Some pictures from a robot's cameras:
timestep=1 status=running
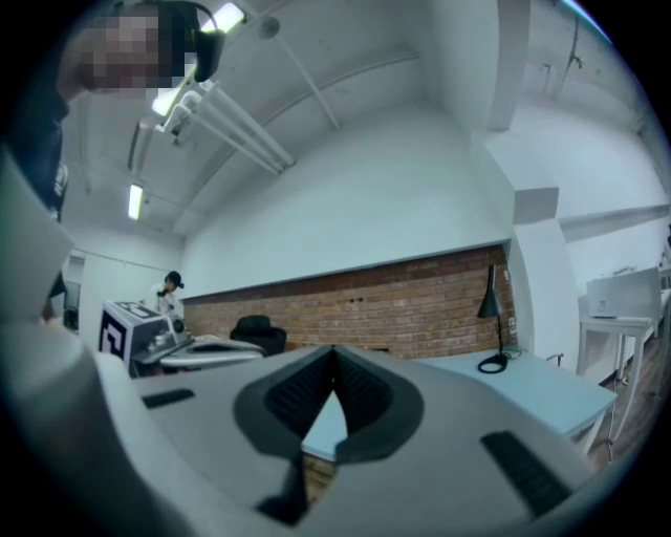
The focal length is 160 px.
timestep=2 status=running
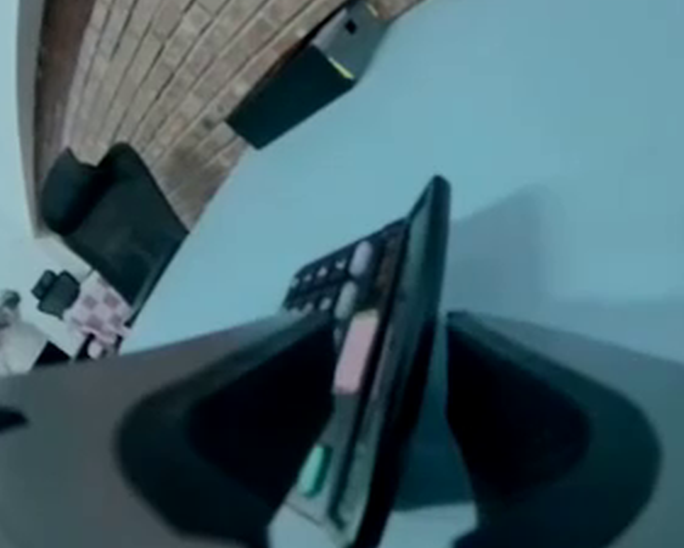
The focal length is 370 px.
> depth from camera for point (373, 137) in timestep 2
0.322m
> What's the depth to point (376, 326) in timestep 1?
1.032m
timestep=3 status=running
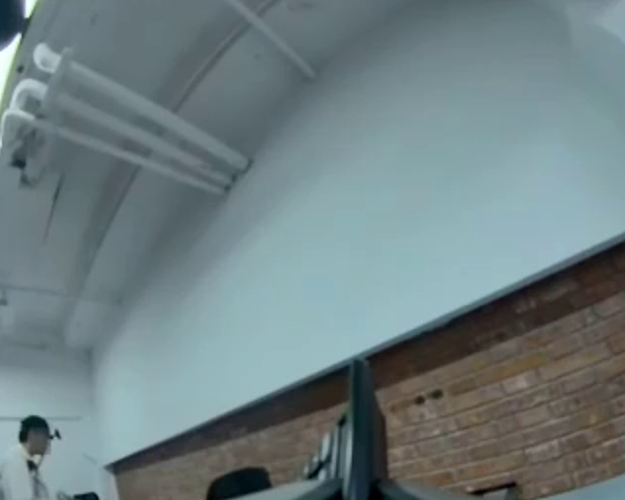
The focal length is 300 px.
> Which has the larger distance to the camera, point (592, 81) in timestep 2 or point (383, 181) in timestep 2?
Point (383, 181) in timestep 2
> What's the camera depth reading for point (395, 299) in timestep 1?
1.016m
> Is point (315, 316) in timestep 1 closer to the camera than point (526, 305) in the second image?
No
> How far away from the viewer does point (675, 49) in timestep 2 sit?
0.116m
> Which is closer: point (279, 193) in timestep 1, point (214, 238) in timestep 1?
Point (279, 193) in timestep 1
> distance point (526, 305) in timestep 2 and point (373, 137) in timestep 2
0.231m
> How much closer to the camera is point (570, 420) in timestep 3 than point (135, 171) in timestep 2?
0.407m
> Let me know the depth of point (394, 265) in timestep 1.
1.061m
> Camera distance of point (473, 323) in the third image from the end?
0.768m
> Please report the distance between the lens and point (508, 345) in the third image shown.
0.760m
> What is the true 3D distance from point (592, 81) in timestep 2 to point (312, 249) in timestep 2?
0.233m
